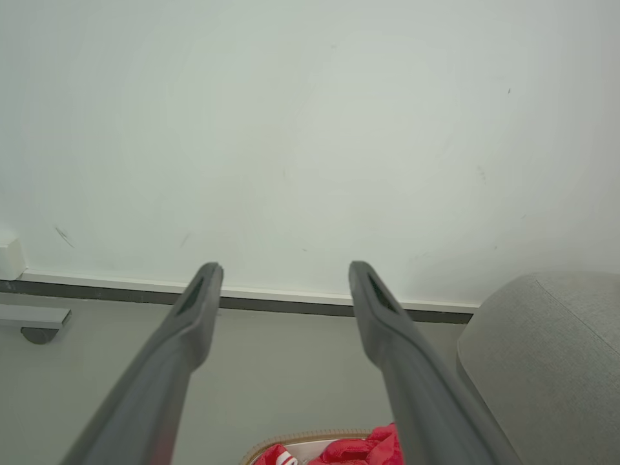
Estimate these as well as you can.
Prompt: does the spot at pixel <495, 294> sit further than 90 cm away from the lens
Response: No

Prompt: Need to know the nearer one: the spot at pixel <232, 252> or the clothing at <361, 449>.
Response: The clothing at <361, 449>

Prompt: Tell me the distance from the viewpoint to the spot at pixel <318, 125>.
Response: About 63.2 cm

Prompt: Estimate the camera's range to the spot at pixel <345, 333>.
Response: About 83.0 cm

